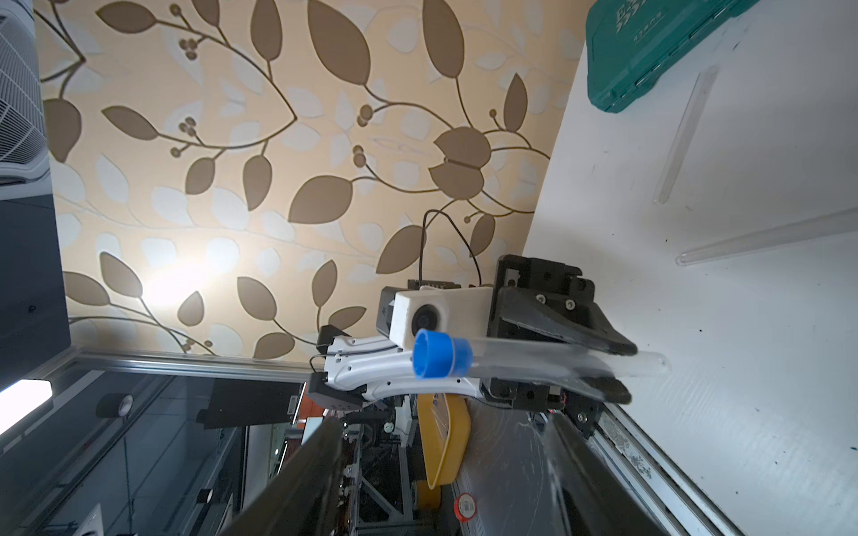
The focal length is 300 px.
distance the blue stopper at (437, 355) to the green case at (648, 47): 48.3 cm.
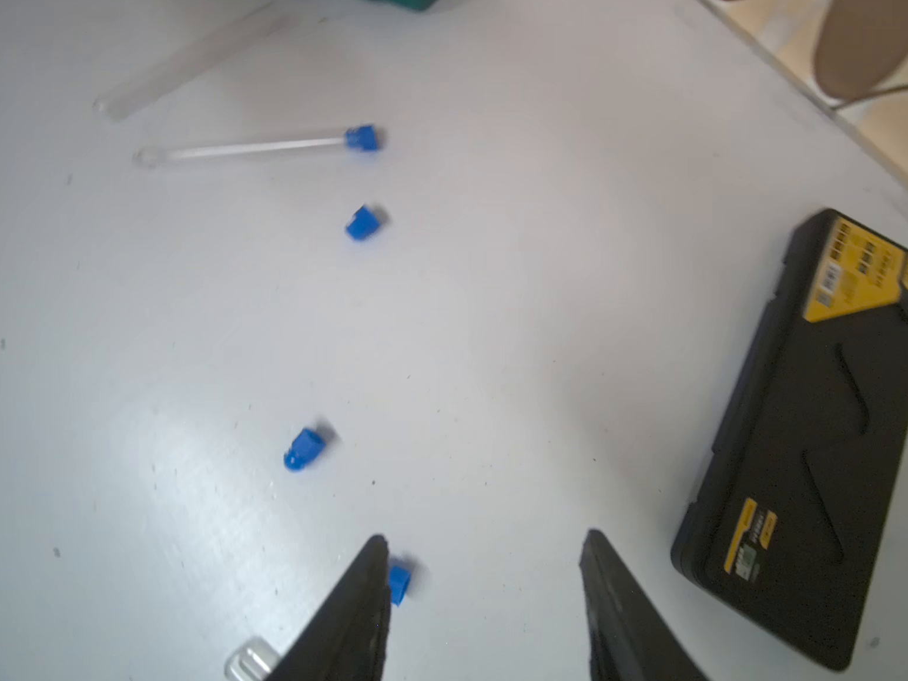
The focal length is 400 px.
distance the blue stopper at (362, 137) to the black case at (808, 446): 35.0 cm.
